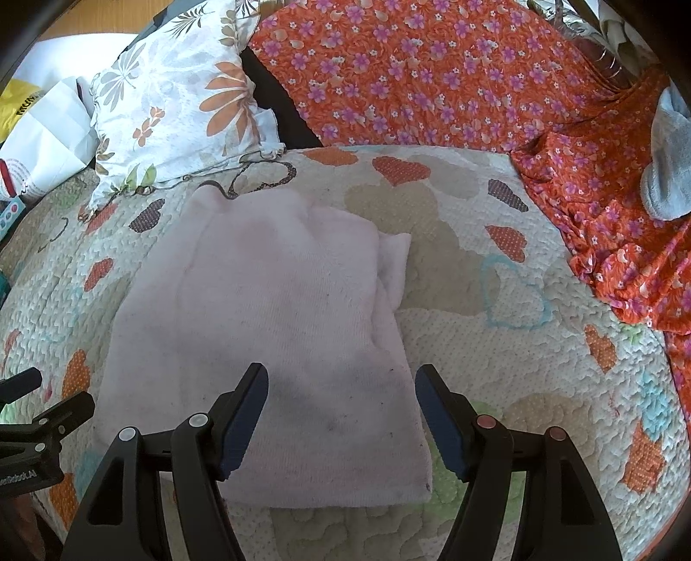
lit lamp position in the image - no lit lamp in view
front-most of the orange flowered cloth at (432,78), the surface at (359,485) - the surface at (359,485)
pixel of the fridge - no fridge in this image
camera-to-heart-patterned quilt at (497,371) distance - 18cm
